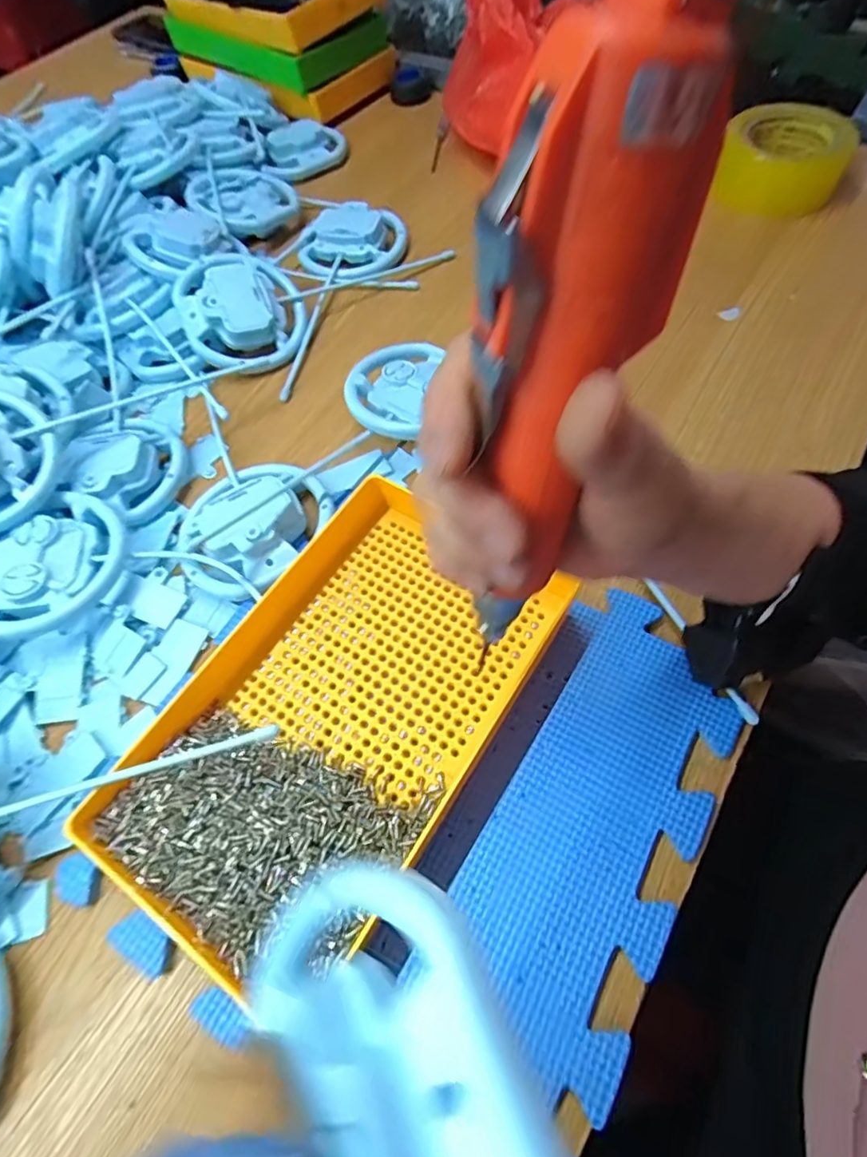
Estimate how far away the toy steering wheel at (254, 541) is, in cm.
37.5
